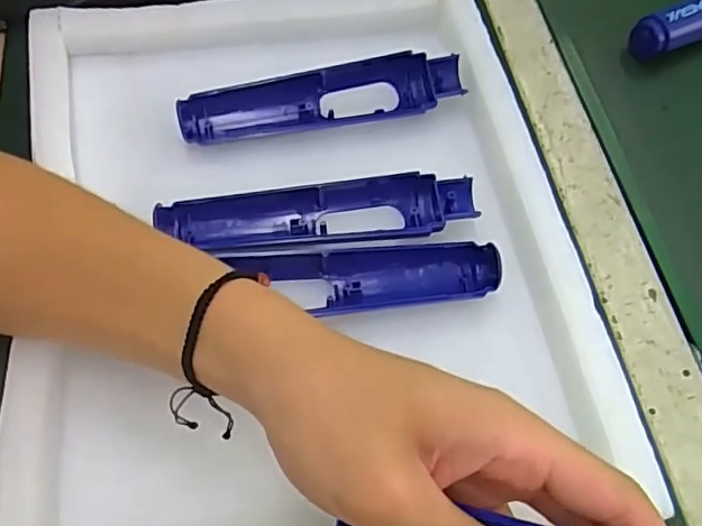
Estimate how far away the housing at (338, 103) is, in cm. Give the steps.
Opposite edges: (179, 125), (460, 75)
True span ≈ 17.3 cm
Apparent span = √((460 − 179)² + (125 − 75)²) = 285 px
Focal length ≈ 630 px
Distance = focal length × true span ÷ apparent span = 630 × 17.3 ÷ 285 = 38.2 cm
